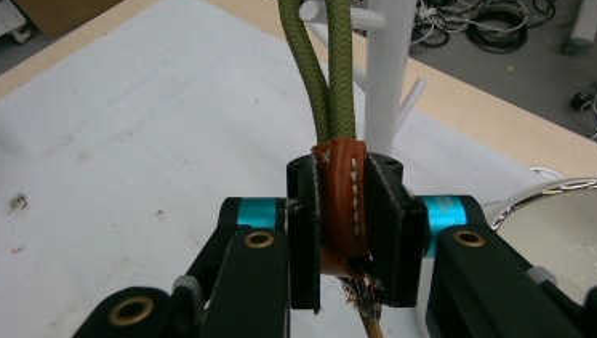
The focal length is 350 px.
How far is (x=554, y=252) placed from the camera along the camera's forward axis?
0.224 m

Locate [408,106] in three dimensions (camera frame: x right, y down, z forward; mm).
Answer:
(75, -42, 235)

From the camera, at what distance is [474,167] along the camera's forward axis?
31.2 centimetres

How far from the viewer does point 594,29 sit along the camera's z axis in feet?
3.742

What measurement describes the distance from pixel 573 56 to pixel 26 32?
2.281 meters

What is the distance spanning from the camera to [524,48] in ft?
4.027

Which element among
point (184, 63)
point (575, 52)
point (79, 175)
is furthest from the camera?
point (575, 52)

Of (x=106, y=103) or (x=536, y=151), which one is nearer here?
(x=536, y=151)

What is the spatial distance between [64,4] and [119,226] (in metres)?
1.722

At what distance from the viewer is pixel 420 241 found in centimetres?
7.4

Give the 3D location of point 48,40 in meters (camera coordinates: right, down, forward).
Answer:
(-1.155, -0.593, 1.625)

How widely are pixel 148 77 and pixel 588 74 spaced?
1.358m

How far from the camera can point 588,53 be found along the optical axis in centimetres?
118.1

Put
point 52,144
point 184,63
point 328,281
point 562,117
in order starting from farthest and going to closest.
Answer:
point 562,117
point 184,63
point 52,144
point 328,281

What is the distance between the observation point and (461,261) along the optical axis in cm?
6.2

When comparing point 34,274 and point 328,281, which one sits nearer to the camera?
point 328,281

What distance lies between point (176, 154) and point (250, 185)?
3.63 inches

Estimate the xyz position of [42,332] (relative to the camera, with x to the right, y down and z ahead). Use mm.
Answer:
(-207, 133, 284)

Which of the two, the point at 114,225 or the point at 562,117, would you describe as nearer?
the point at 114,225

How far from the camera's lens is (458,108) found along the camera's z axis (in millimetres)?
370

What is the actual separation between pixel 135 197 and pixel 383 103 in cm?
26.3

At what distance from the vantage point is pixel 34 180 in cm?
37.1

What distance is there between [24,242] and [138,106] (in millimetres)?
179
